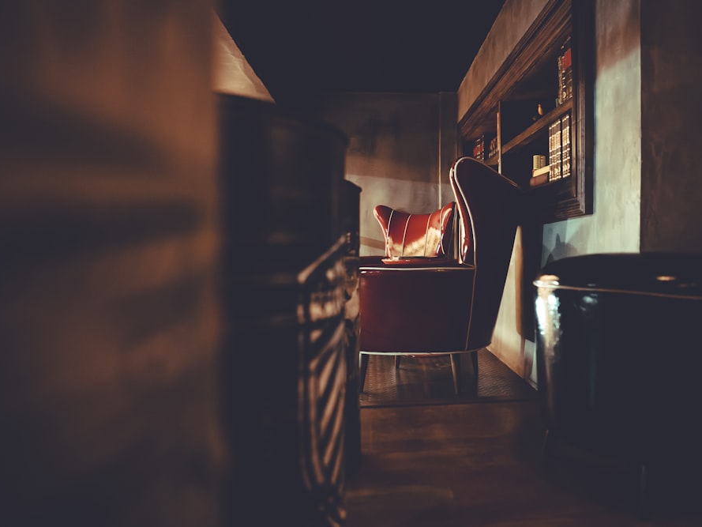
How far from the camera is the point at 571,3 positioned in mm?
1686

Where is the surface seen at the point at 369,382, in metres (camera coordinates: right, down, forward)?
(0.10, 0.66, 2.14)

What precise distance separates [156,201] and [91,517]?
0.46 m

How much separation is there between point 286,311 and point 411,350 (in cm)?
137

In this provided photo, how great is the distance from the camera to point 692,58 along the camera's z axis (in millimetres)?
1265

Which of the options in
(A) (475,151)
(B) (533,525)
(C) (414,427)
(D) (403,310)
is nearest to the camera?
(B) (533,525)

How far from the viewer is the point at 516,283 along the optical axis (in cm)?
247

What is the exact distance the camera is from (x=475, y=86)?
3613 millimetres

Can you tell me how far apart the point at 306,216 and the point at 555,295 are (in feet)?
2.72

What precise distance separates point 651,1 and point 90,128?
1686mm

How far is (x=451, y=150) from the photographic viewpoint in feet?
14.8

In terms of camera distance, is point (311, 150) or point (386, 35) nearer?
point (311, 150)

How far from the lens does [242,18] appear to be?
3039 mm

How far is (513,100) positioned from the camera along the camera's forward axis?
9.14 feet

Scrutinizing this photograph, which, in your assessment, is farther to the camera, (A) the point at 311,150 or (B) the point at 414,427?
(B) the point at 414,427

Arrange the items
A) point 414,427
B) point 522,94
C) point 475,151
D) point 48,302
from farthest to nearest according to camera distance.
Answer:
1. point 475,151
2. point 522,94
3. point 414,427
4. point 48,302

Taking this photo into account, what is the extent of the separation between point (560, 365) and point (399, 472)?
591mm

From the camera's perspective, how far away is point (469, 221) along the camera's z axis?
1.80m

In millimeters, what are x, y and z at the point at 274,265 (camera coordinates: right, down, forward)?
(-112, 3, 558)

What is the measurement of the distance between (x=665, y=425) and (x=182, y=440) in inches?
42.0

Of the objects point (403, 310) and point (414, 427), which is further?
point (403, 310)

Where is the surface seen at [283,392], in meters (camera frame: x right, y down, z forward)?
(-0.10, 0.19, 0.57)

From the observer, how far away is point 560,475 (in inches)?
47.0
